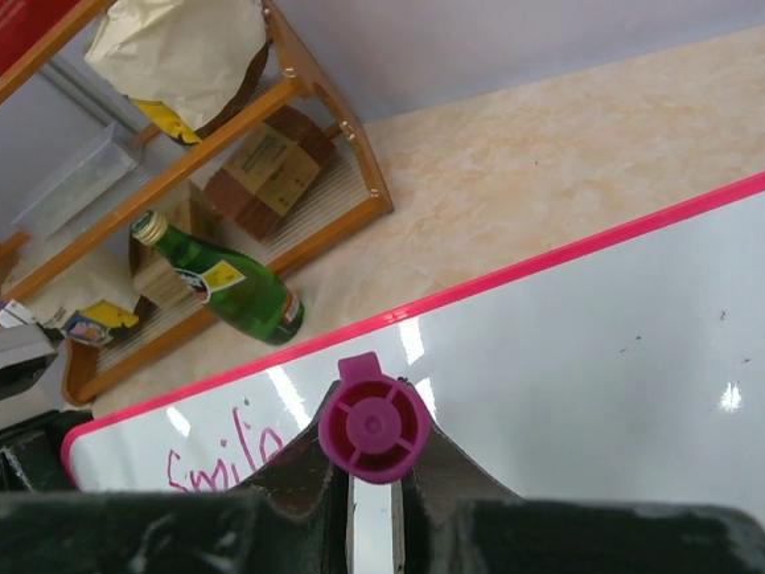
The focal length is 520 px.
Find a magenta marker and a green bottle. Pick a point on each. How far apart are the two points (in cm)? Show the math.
Magenta marker: at (375, 419), depth ≈ 8.0 cm
Green bottle: at (247, 296), depth ≈ 49.4 cm
Gap across the image ≈ 14.1 cm
Depth gap = 49.4 - 8.0 = 41.4 cm
Total distance = √(gap across the image² + depth gap²) = √(14.1² + 41.4²) = 43.7 cm
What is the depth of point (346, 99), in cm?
67.6
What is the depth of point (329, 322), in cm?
53.4
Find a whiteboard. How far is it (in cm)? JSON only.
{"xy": [632, 364], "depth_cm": 18.4}
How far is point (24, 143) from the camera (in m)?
0.724
